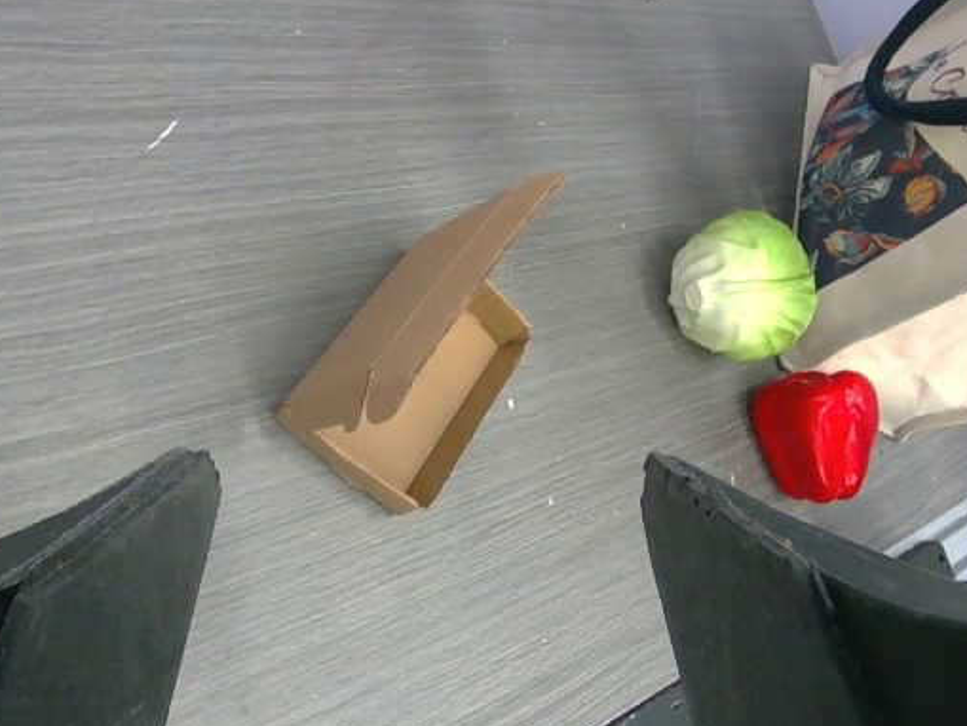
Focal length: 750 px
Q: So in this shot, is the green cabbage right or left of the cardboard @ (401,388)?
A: Right
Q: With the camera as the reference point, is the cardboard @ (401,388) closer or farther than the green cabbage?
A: Closer
